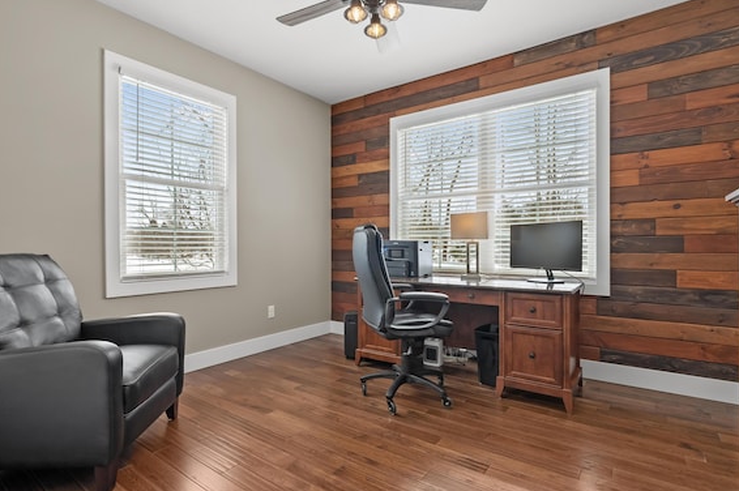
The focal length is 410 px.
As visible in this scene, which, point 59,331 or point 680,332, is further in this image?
point 680,332

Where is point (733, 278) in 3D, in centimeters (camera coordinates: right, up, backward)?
(240, -22, -269)

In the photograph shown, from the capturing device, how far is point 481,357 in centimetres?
303

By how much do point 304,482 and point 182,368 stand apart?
1.13 meters

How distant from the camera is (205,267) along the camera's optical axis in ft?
11.5

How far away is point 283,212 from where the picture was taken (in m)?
4.26

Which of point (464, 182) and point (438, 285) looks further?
point (464, 182)

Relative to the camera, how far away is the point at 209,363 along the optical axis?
3455 mm

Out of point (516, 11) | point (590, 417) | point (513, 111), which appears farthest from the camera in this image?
point (513, 111)

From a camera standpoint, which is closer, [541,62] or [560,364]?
[560,364]

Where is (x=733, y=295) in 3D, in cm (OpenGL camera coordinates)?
(240, -34, -269)

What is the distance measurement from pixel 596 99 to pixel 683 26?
2.15 ft

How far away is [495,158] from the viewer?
371 cm

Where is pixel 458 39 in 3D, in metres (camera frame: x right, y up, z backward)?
(0.73, 1.68, -3.38)

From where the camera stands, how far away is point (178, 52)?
131 inches

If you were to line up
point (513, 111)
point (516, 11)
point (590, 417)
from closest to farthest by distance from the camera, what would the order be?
point (590, 417) → point (516, 11) → point (513, 111)

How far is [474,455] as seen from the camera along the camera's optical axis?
6.58 ft

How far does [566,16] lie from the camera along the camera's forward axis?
3044 millimetres

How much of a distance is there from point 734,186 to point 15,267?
4279 millimetres

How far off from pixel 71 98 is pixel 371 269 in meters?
2.27

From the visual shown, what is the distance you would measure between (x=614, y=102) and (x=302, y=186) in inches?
117

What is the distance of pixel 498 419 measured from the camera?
2419 mm

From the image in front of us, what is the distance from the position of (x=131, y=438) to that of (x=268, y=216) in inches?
100
